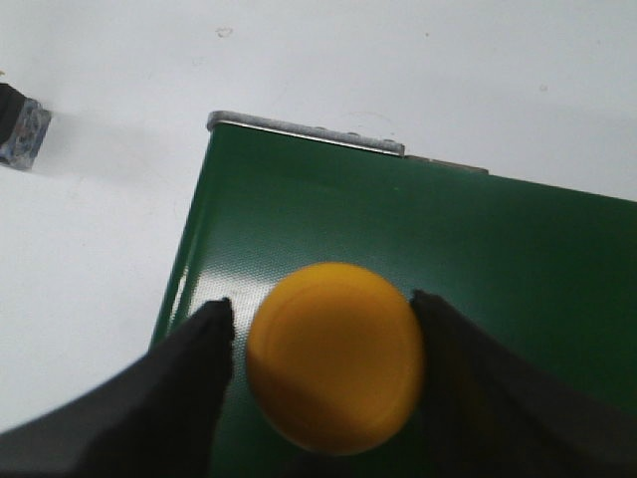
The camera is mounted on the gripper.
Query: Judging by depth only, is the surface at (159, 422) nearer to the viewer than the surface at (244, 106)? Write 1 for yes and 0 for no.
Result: 1
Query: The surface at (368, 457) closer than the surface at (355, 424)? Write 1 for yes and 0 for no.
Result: 0
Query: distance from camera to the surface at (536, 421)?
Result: The depth of the surface at (536, 421) is 0.068 metres.
